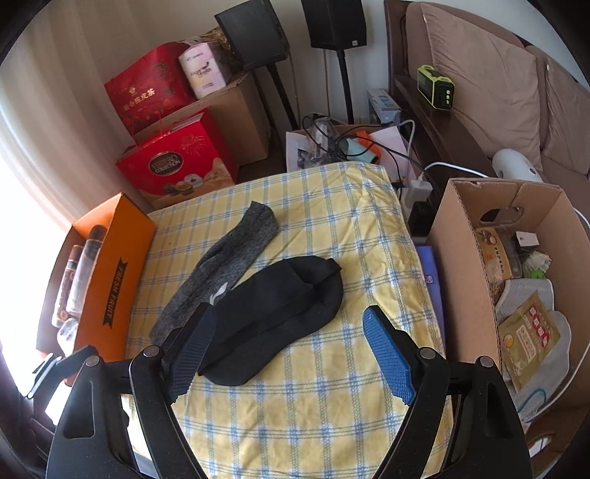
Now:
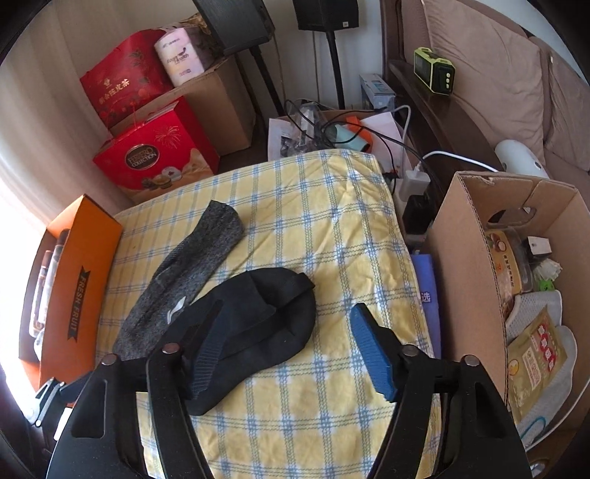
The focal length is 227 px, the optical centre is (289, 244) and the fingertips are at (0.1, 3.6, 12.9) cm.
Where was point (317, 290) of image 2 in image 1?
[343, 272]
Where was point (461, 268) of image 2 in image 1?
[457, 257]
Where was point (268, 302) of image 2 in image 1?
[305, 281]
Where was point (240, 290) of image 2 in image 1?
[280, 273]
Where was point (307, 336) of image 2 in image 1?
[336, 309]
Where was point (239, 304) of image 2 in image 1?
[280, 284]
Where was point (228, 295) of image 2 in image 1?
[270, 278]
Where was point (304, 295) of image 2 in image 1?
[333, 275]
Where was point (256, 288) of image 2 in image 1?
[294, 271]
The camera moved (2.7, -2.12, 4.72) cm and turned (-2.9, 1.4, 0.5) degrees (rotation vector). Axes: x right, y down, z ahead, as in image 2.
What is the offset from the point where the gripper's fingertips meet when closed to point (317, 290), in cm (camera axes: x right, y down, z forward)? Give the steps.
In image 1: (343, 272)
Lens distortion: small
Corrected for the turn = (343, 272) rotated by (2.9, -1.4, -0.5) degrees = (337, 260)
Parallax in y = 260 - 290 = -30 px
Pixels from centre = 260 - 244 = 16 px
Depth = (focal length * move down - pixels from centre * move ahead) / parallax = (227 * (-2.12) - 16 * 4.72) / (-30) = (-481.24 - 75.52) / (-30) = -556.76 / (-30) = 18.6 cm
Right of the camera = (x - centre x) * depth / focal length = (317 - 289) * 18.6 / 227 = 2.3 cm
Down from the camera = (y - centre y) * depth / focal length = (290 - 244) * 18.6 / 227 = 3.8 cm
From the fingertips = (right, down, depth) - fingertips = (2.3, 3.8, 18.6) - (0.1, 3.6, 12.9) = (2.2, 0.2, 5.7) cm
If I closed now, would that point be between the fingertips? no
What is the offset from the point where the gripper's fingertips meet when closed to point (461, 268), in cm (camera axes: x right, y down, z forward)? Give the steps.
In image 1: (457, 257)
Lens distortion: too large to triangulate
Depth: about 14.5 cm
Right of the camera: about 13.9 cm
Down from the camera: about 1.9 cm
From the fingertips = (right, down, depth) - fingertips = (13.9, 1.9, 14.5) - (0.1, 3.6, 12.9) = (13.8, -1.7, 1.6) cm
If I closed now, would that point be between the fingertips? no
